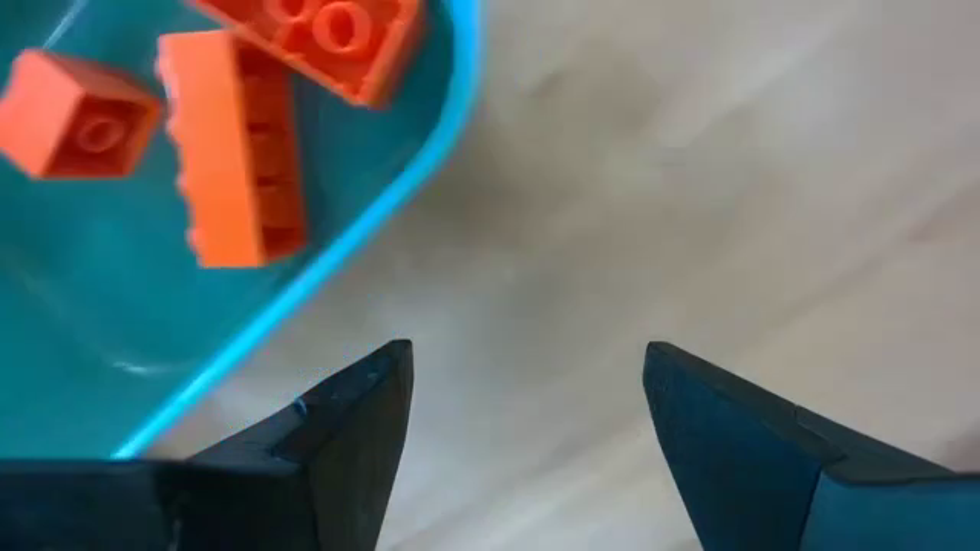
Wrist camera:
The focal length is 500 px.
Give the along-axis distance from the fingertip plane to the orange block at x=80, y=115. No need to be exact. Roughly 6cm.
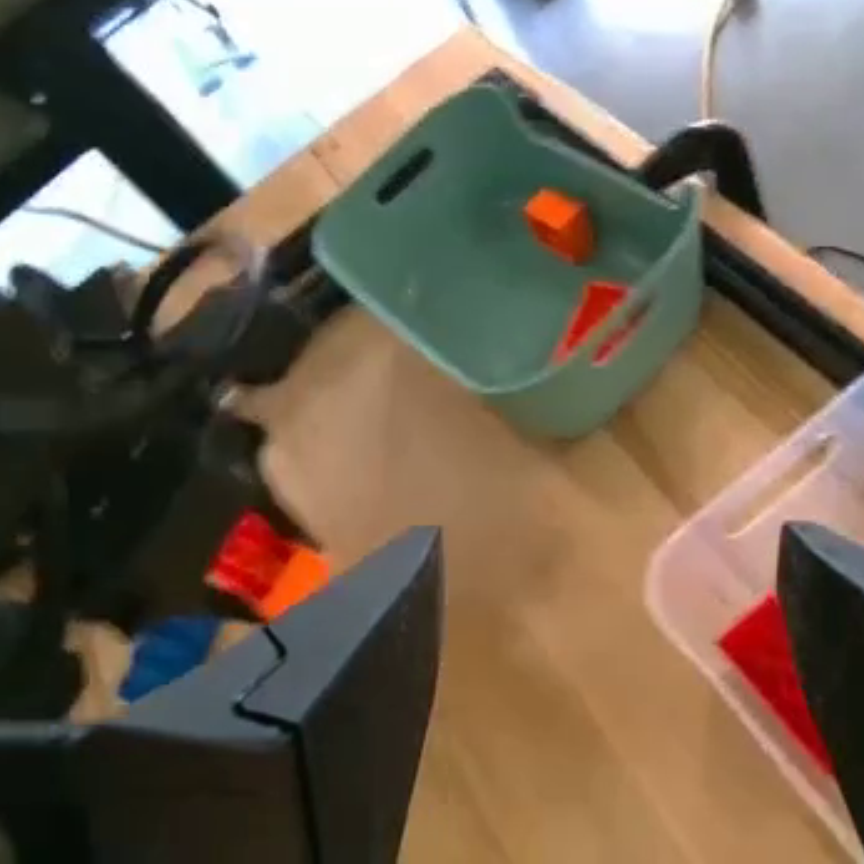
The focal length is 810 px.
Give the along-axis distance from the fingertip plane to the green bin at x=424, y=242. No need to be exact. Roughly 41cm.
